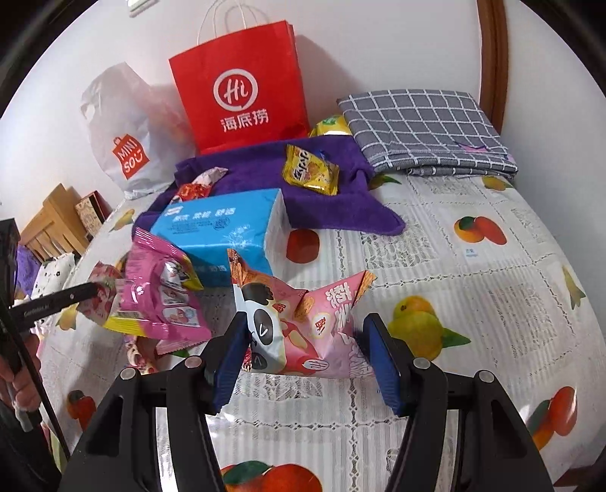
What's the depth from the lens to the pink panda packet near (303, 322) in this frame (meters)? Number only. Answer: 0.107
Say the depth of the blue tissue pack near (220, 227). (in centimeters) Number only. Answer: 20.1
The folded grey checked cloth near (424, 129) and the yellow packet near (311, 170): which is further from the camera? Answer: folded grey checked cloth
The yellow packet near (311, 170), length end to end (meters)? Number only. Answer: 0.079
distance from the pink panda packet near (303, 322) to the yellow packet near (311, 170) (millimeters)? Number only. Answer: 240
